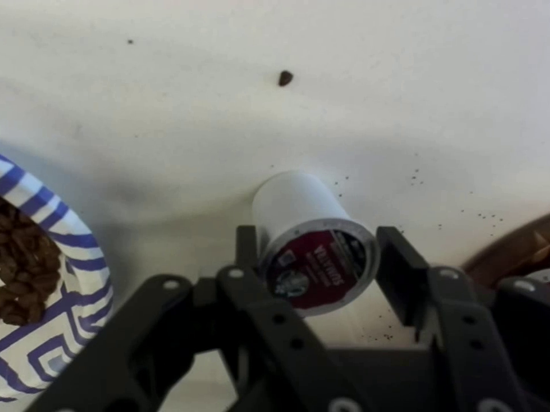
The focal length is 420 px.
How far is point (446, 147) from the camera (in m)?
0.187
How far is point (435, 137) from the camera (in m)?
0.183
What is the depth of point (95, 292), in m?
0.167
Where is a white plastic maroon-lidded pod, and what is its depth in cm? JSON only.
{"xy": [317, 248], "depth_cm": 15.4}
